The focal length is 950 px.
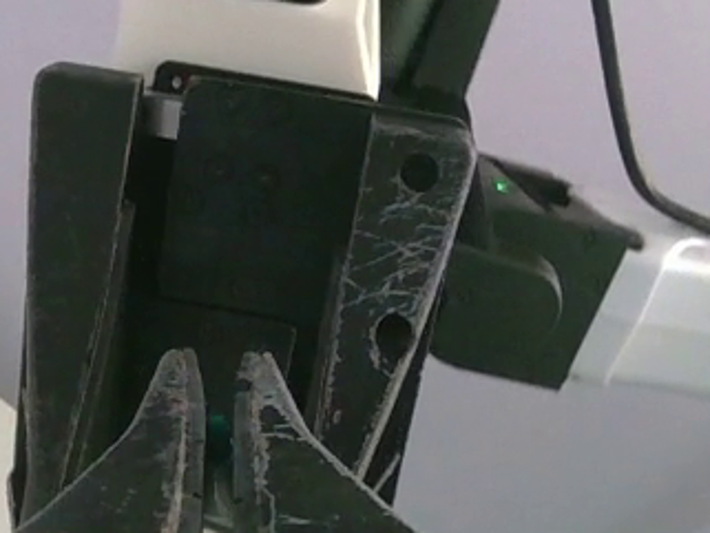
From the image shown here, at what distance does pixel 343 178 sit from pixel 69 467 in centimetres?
8.0

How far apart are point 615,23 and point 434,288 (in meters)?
0.53

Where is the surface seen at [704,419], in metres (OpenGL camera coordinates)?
(0.261, -0.116, -0.757)

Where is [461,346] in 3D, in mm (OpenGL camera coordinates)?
(30, -24, -291)

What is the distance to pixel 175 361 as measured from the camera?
0.14 metres

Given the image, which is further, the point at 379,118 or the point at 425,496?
the point at 425,496

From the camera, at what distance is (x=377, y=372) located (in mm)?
183

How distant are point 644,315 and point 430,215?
0.15m

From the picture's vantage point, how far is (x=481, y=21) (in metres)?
0.28

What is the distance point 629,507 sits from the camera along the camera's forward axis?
773 millimetres

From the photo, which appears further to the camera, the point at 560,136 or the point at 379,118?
the point at 560,136

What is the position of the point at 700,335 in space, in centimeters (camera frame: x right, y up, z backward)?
(11.2, -2.3, -33.1)

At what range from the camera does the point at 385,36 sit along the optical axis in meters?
0.26

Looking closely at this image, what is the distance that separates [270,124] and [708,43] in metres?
0.56

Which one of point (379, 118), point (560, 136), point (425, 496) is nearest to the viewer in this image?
point (379, 118)

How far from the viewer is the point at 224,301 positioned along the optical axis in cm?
20.6

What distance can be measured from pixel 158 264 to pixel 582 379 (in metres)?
0.17

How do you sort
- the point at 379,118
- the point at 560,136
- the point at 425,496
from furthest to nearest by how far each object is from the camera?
the point at 425,496
the point at 560,136
the point at 379,118

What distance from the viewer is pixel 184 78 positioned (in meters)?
0.20

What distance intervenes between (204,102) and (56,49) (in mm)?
497

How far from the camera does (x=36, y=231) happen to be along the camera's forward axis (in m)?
0.18

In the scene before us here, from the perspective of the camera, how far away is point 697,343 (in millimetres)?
332
